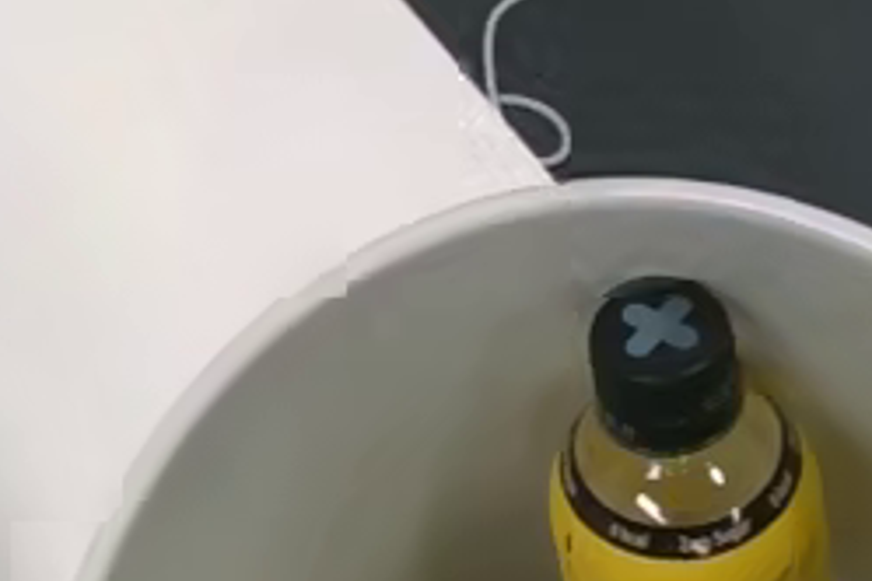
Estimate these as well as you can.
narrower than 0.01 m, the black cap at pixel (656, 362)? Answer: no
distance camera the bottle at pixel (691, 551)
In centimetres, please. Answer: The camera is 29.4 cm from the bottle at pixel (691, 551).
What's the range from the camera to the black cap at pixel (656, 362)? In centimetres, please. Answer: 27.6 cm or so.
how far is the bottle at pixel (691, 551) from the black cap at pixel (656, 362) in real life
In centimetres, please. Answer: About 4.6 cm, straight-line.
